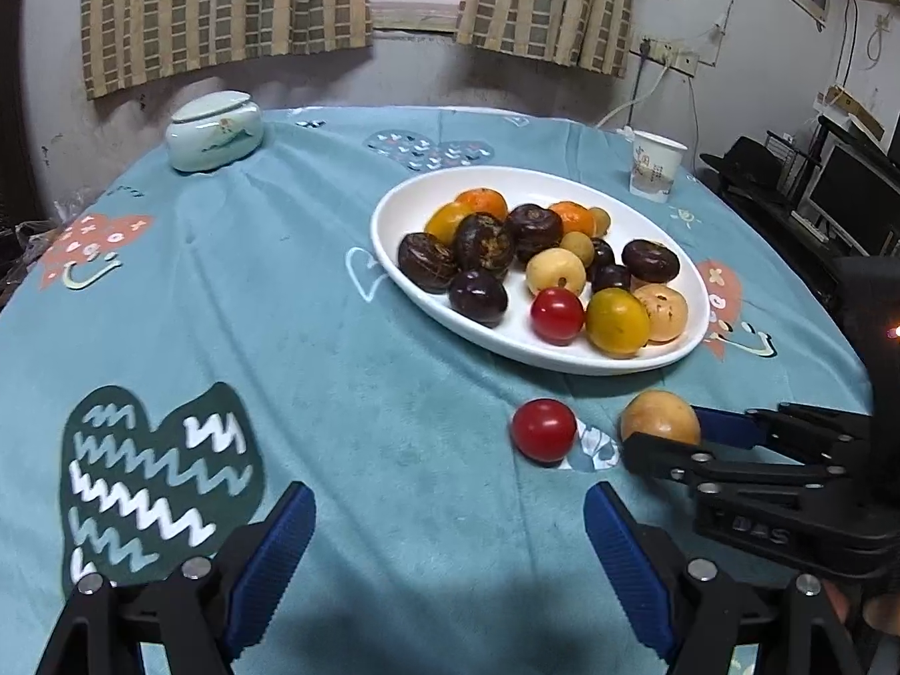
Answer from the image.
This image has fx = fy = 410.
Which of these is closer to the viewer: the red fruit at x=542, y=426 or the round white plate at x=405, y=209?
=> The red fruit sits closer.
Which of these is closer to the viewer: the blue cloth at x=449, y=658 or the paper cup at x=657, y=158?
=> The blue cloth sits closer.
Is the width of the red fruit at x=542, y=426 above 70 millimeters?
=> No.
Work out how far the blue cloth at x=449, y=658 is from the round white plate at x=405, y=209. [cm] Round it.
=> Around 29 centimeters.
